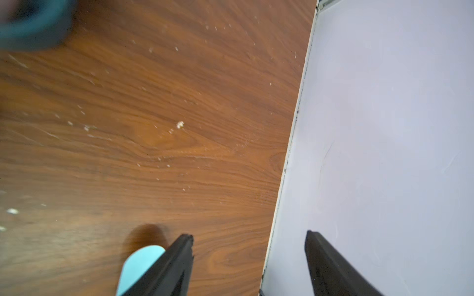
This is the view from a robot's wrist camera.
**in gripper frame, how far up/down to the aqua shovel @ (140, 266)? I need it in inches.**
down by 4.9 inches

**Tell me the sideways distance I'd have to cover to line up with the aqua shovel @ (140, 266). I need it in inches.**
left by 5.1 inches

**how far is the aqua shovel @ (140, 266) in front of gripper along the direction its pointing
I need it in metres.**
0.058 metres

